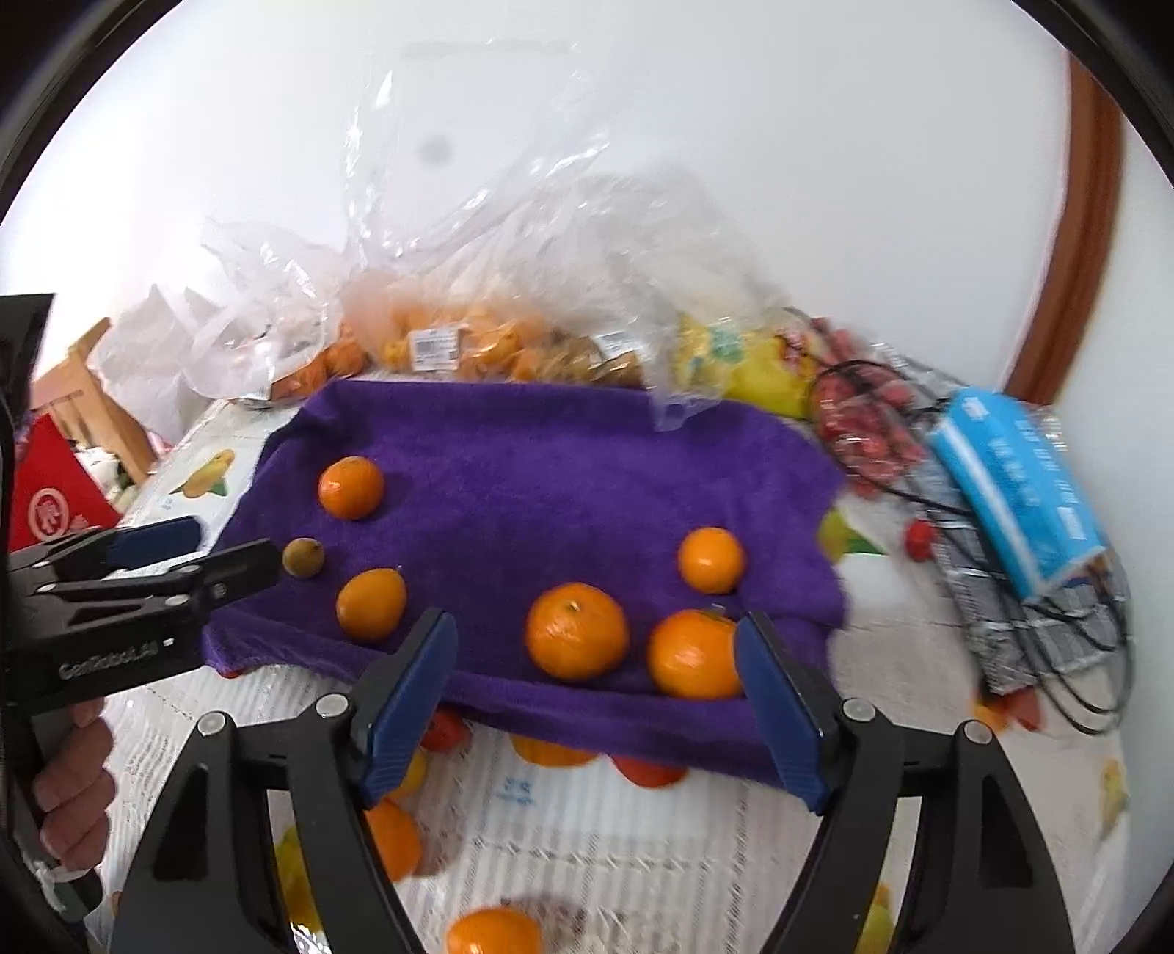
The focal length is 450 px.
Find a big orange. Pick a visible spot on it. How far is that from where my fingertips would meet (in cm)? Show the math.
Where the fingertips would meet: at (599, 623), depth ≈ 12.9 cm
Big orange: at (577, 630), depth ≈ 17.9 cm
Ahead = object depth - fingertip depth = 17.9 - 12.9 = 5.0 cm
Right of the fingertips ≈ -0.9 cm
Down from the fingertips ≈ 1.7 cm
Total distance = sqrt(ahead^2 + right^2 + down^2) = sqrt(5.0^2 + (-0.9)^2 + 1.7^2) = 5.4 cm
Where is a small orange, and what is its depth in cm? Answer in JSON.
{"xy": [348, 485], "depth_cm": 24.5}
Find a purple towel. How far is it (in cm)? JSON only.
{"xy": [519, 492], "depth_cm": 28.0}
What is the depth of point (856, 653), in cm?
20.4
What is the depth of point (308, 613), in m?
0.21
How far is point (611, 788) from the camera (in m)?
0.17
